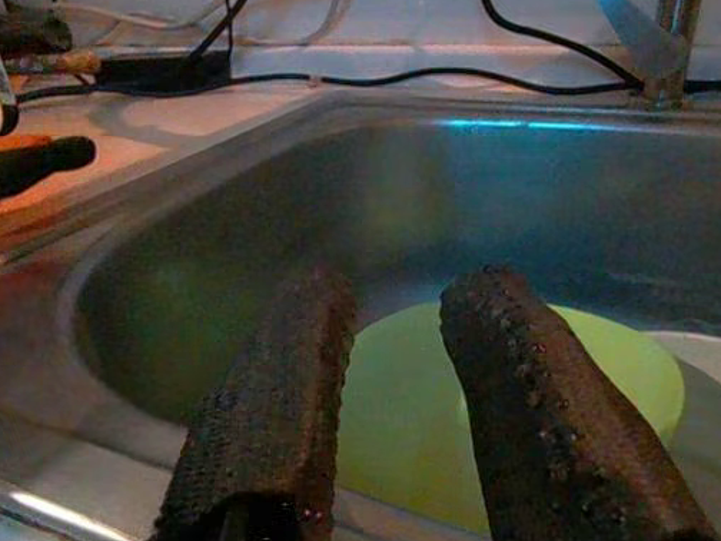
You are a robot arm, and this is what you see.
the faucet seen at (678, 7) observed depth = 15.1 inches
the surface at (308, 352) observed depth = 2.9 inches
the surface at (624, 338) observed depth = 12.6 inches
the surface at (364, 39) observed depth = 20.7 inches
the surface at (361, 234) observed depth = 17.2 inches
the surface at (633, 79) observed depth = 17.2 inches
